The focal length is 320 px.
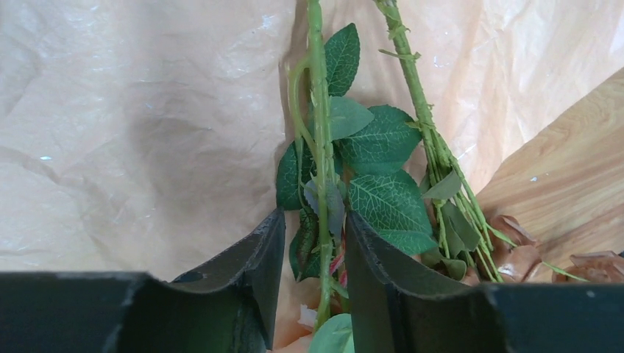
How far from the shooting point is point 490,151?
199mm

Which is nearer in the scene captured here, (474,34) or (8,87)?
(8,87)

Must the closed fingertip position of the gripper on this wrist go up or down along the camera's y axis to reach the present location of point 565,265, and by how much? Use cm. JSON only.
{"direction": "down", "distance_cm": 6.6}

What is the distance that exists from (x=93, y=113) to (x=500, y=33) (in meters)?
0.195

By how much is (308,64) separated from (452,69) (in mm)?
84

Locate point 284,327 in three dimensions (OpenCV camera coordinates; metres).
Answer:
(-0.018, 0.081, 0.173)

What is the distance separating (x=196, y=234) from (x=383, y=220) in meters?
0.082

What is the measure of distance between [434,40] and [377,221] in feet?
0.308

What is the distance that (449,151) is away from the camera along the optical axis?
0.507ft

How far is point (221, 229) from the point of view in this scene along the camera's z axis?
14.0cm

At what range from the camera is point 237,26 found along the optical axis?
0.116m

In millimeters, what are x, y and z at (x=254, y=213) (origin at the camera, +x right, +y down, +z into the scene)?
(-29, 15, 144)

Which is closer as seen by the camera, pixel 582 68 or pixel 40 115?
pixel 40 115

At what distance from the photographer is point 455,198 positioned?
0.165 metres

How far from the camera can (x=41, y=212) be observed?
0.358ft

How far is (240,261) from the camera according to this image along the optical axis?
0.086 m

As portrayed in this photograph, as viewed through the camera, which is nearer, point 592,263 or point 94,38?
point 94,38

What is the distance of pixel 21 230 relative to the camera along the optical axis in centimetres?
10.8

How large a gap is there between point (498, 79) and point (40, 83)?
21.0 centimetres

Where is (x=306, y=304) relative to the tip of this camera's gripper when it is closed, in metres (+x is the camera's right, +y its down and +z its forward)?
(-0.005, 0.051, 0.025)

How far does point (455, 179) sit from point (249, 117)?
0.100 m

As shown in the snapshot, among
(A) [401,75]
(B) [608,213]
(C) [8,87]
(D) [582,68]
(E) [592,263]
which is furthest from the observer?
(B) [608,213]

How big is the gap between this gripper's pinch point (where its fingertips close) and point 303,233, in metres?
0.010

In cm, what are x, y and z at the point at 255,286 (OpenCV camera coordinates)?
(-1.3, 2.2, 6.7)

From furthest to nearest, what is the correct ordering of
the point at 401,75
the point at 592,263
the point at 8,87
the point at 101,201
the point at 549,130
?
1. the point at 592,263
2. the point at 549,130
3. the point at 401,75
4. the point at 101,201
5. the point at 8,87

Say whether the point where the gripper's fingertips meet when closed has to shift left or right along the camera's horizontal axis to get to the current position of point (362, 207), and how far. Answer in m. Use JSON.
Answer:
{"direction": "right", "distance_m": 0.021}

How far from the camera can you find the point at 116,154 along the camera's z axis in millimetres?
113
